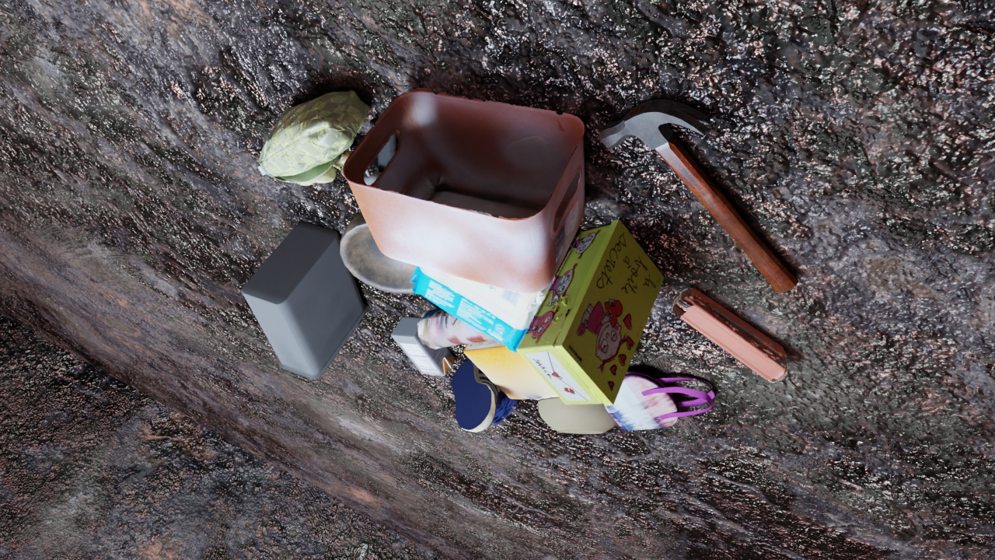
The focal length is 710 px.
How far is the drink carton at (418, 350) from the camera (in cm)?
140.7
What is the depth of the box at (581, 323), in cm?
92.6
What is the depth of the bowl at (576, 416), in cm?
127.1
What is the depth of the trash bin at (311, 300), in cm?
130.9
